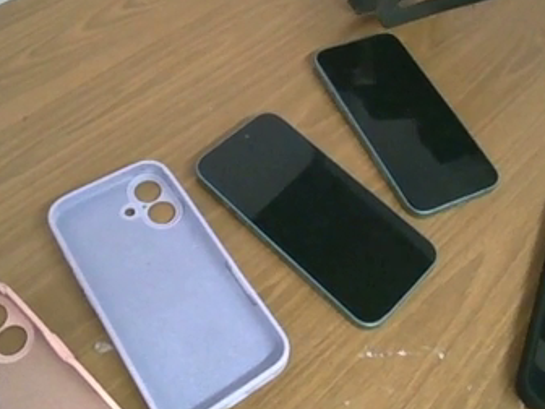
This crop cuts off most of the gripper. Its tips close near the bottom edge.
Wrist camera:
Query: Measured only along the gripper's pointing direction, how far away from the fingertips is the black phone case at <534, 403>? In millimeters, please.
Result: 174 mm.
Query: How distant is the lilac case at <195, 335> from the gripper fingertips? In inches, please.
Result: 9.8 in.
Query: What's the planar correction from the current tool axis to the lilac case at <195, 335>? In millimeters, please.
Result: Left 46 mm; down 150 mm.
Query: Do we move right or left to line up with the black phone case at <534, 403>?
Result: Right.
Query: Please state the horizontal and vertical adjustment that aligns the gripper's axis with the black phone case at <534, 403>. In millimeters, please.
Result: Right 131 mm; down 179 mm.
